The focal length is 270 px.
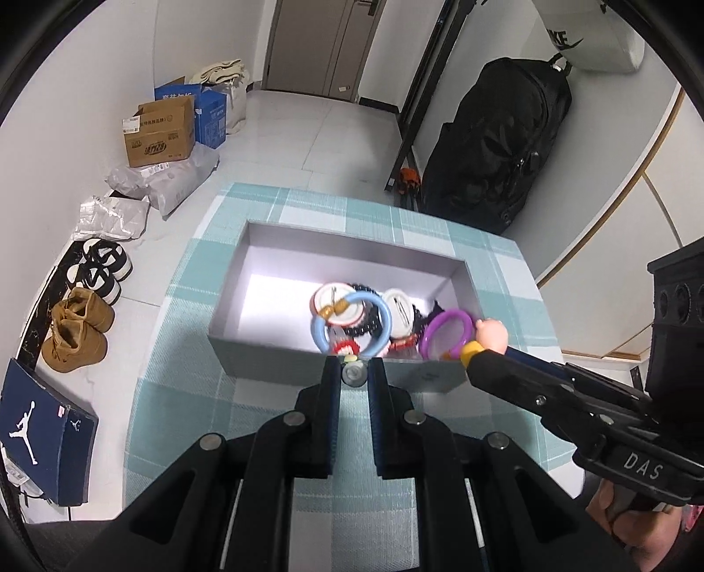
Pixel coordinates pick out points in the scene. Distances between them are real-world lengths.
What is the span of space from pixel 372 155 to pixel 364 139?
8.57 inches

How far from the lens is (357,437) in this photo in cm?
17.5

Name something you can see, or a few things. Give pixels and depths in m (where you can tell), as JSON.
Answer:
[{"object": "checked tablecloth", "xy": [185, 396], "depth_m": 0.157}, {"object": "glossy purple ring", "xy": [445, 335]}, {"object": "glossy light-blue plastic ring", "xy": [352, 324]}]

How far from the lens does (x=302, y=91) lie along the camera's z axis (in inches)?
71.94

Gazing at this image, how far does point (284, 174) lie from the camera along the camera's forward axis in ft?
3.416

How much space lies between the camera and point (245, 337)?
0.196 metres

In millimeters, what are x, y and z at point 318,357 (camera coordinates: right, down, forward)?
(-18, 31, 142)

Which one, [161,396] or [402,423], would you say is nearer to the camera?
[402,423]

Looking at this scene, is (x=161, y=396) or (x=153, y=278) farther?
(x=153, y=278)

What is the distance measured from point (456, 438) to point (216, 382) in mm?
163

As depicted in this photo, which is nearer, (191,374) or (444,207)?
(191,374)

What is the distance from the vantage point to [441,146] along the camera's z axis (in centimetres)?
54.3

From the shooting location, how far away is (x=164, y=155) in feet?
2.345

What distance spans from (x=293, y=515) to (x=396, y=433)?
126 millimetres

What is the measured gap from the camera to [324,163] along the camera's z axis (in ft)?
3.824

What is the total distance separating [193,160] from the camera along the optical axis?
803 mm

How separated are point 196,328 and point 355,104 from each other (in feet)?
7.955

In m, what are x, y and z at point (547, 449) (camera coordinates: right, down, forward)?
(0.201, 0.153, 0.191)
